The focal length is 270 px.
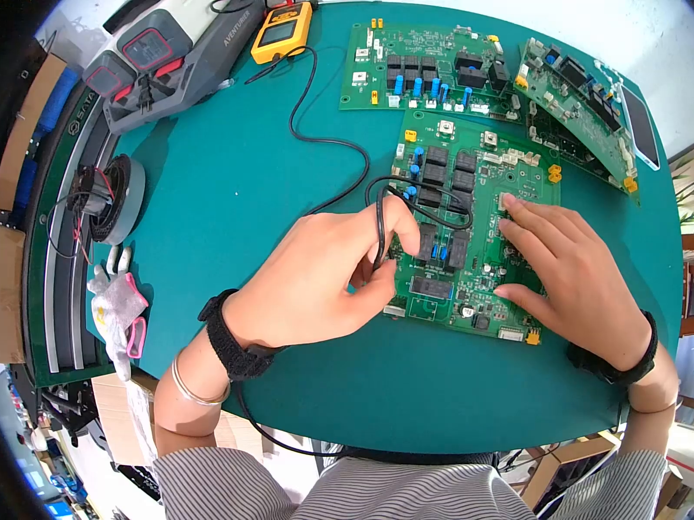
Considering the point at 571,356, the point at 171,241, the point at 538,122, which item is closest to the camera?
the point at 571,356

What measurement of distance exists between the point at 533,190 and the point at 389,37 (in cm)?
26.1

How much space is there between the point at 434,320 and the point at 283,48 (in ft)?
1.170

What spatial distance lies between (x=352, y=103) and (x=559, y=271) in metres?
0.250

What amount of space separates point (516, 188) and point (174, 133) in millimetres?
439

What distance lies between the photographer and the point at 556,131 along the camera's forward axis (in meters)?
0.200

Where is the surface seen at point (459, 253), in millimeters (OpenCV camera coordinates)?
(84, -5, 187)

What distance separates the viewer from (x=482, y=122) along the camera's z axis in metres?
0.225

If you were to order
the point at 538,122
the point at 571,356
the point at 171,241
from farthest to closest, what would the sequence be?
1. the point at 171,241
2. the point at 538,122
3. the point at 571,356

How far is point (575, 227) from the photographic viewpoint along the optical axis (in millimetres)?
145

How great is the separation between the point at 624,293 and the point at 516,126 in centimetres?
20.2

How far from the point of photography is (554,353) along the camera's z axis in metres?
0.179

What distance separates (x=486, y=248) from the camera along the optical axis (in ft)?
0.689

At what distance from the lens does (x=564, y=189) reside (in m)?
0.197

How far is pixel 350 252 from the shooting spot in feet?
0.469

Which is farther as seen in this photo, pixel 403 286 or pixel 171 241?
pixel 171 241

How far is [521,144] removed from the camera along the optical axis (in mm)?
211

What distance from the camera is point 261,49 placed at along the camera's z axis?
0.833 feet

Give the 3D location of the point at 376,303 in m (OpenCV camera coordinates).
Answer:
(0.018, 0.027, 0.162)

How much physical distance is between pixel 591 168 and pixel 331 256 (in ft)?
1.005

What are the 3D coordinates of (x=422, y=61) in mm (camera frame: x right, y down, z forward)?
(77, -223, 227)

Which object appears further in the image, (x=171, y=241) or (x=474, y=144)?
(x=171, y=241)
